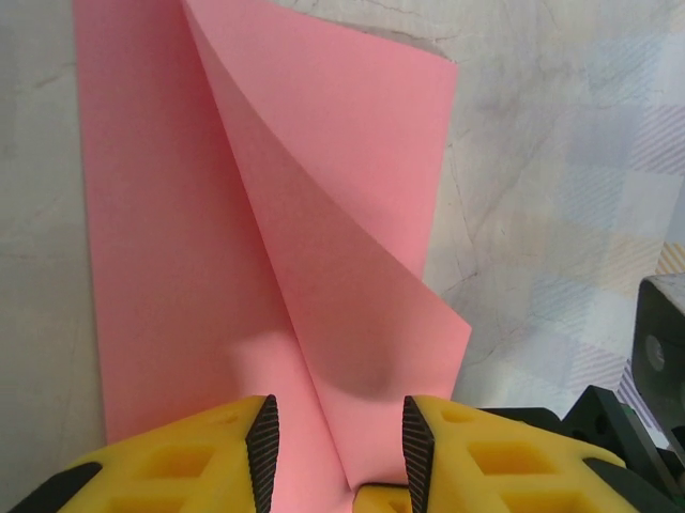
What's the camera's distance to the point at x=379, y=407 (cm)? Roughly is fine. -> Close to 12cm.
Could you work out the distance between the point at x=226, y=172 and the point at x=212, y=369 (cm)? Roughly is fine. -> Just about 4cm.
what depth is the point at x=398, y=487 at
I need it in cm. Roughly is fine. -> About 13cm from the camera.
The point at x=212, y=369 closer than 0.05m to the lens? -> No
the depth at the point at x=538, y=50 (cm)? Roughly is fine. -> It's roughly 16cm from the lens.
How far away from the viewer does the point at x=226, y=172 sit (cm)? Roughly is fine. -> 8cm or so.
